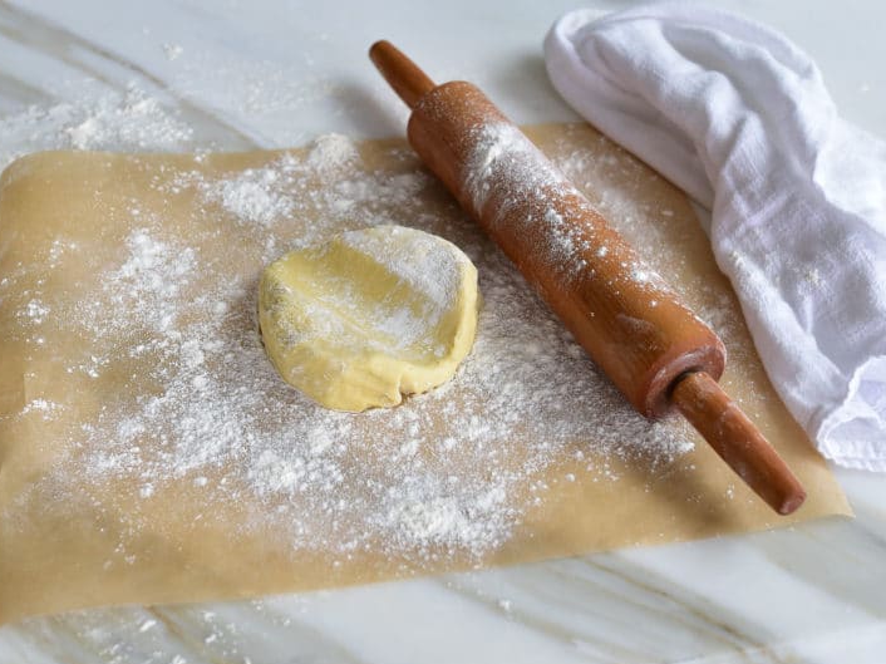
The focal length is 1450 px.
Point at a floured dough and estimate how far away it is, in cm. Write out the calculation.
Position in the image: (369, 316)
Edges: (264, 337), (477, 294)
Apparent size = sqrt((477 - 264)^2 + (337 - 294)^2) = 217 px
True size: about 12.2 cm
Depth = focal length * true size / apparent size = 1450 * 12.2 / 217 = 81.5 cm
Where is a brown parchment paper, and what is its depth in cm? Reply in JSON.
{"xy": [225, 545], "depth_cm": 75.2}
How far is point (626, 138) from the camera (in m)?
0.95
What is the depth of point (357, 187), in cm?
92.6
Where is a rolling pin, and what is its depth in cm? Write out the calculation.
Position in the image: (581, 270)
Edges: (378, 44), (796, 507)
Apparent size = sqrt((796 - 378)^2 + (507 - 44)^2) = 624 px
True size: about 34.9 cm
Depth = focal length * true size / apparent size = 1450 * 34.9 / 624 = 81.1 cm
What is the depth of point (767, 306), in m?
0.84
